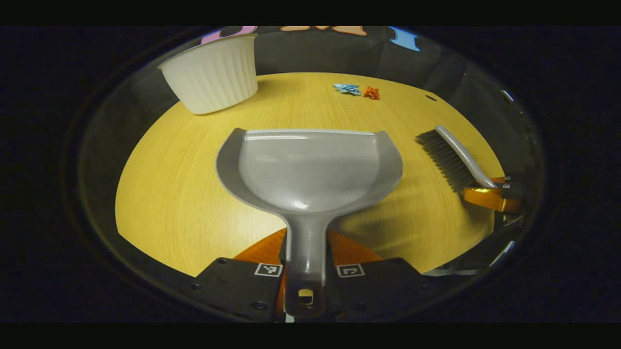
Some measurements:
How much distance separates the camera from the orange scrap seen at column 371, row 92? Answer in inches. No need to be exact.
14 inches, roughly.

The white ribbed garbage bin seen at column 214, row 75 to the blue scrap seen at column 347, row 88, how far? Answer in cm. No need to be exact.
34 centimeters

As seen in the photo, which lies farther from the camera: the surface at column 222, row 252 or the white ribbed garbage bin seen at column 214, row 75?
The white ribbed garbage bin seen at column 214, row 75 is further.

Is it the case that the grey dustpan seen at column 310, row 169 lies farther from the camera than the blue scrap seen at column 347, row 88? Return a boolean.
false

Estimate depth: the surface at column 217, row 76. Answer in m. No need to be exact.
Roughly 0.21 meters from the viewpoint.

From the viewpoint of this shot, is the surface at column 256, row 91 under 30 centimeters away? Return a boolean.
false

